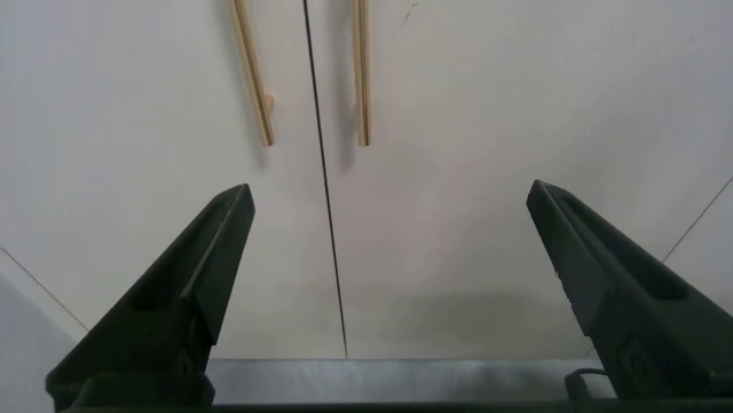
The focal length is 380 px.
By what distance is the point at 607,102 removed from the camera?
1.006 feet

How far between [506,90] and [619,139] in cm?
12.6

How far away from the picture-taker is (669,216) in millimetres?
408

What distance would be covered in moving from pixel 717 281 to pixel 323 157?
0.566 metres

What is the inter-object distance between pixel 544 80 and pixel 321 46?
17.4 centimetres

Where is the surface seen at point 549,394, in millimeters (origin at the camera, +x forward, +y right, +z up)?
(715, 357, -358)

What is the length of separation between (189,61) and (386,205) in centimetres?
21.4

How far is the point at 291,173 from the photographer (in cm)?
35.1

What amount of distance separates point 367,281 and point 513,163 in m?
0.232

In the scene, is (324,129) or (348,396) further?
(348,396)

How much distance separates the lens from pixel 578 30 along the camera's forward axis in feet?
0.868

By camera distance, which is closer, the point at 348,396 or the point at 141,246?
the point at 141,246

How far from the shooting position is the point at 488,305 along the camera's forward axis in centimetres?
53.4

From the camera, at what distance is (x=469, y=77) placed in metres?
0.287

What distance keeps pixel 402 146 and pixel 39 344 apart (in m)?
0.605

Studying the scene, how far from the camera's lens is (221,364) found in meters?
0.752

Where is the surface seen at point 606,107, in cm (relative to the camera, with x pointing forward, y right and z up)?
(30.9, 20.2, 8.5)

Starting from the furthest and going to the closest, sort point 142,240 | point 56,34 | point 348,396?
point 348,396
point 142,240
point 56,34

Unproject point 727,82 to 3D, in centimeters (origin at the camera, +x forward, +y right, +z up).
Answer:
(29.7, 29.1, 10.1)

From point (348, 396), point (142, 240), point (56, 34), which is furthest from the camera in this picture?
point (348, 396)

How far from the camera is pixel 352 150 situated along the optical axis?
33.4cm

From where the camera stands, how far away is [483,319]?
0.561 m

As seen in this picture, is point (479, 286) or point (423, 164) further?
point (479, 286)
